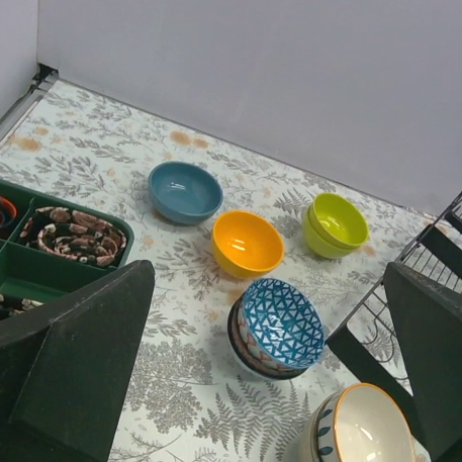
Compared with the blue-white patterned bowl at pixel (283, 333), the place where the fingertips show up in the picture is higher.
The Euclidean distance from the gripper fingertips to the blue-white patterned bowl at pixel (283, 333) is 15 inches.
